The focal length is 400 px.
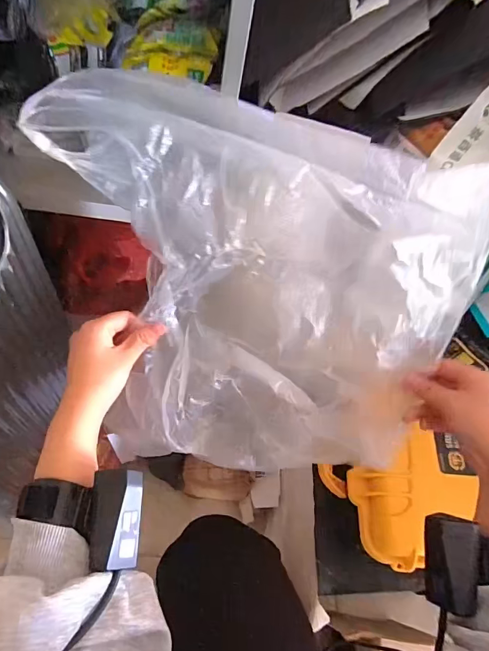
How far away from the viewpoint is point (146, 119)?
1.066 feet

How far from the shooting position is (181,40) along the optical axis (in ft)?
1.764

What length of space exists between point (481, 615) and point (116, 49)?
28.30 inches

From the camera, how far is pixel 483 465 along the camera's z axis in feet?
1.167

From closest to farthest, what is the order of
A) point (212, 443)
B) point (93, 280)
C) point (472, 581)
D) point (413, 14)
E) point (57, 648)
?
point (57, 648)
point (472, 581)
point (212, 443)
point (413, 14)
point (93, 280)

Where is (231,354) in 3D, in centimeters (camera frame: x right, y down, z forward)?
(-1.5, 3.1, 38.4)

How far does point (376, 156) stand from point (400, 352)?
168 mm

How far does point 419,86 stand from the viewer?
1.717 feet

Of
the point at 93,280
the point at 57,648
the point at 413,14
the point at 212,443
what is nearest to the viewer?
the point at 57,648

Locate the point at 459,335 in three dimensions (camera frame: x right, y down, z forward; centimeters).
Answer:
(29.8, 2.5, 62.9)

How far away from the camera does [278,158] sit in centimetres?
34.6

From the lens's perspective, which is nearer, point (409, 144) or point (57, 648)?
point (57, 648)

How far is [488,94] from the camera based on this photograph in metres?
0.437

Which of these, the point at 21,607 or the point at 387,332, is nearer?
the point at 21,607

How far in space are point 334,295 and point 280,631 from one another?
40.5 centimetres

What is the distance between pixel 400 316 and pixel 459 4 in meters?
0.338

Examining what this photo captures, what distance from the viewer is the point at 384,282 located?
14.72 inches

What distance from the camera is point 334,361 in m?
0.389

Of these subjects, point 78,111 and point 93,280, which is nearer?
point 78,111

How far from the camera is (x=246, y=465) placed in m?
0.410

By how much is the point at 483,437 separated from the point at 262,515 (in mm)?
401

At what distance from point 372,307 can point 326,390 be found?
8.4 centimetres

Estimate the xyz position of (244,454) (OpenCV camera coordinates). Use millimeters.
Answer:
(-2, 137, 407)
